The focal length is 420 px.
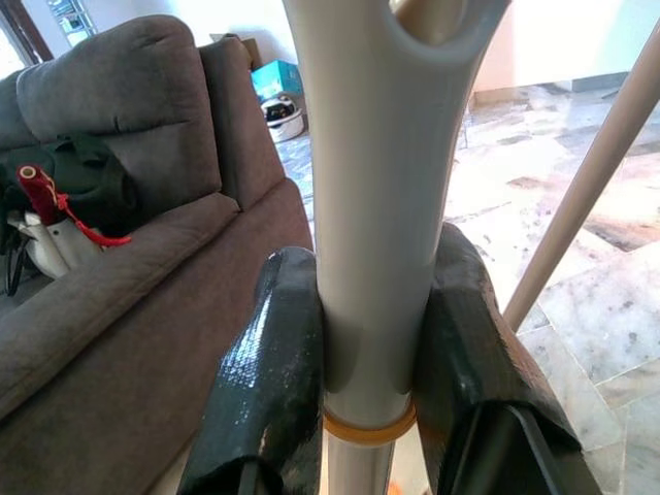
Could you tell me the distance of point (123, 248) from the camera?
0.829 meters

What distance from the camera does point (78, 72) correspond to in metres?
0.901

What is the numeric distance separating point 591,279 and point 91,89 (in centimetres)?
127.9

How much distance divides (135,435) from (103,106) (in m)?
0.687

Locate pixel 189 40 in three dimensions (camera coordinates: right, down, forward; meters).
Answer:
(-0.299, -0.432, 0.883)

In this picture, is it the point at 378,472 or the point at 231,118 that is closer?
the point at 378,472

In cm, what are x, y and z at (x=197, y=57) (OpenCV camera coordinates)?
(-28.6, -40.4, 89.8)

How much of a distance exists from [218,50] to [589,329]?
3.465ft

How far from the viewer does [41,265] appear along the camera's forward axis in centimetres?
95.9

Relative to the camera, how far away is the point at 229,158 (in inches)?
38.01

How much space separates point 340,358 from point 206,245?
0.864 meters

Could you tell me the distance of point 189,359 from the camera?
2.900 ft

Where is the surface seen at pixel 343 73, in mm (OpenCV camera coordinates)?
(2, -30, 72)

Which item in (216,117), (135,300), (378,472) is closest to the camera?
(378,472)

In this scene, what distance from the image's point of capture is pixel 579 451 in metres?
0.063

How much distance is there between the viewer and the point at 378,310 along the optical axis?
71 mm

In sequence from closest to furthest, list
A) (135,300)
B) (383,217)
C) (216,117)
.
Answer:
(383,217) < (135,300) < (216,117)

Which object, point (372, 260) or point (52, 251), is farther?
point (52, 251)

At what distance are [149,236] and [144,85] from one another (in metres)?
0.307

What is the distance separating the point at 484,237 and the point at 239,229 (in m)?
0.811

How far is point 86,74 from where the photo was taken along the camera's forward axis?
0.889 m

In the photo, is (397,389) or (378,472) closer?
(397,389)

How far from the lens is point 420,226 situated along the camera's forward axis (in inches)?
2.50
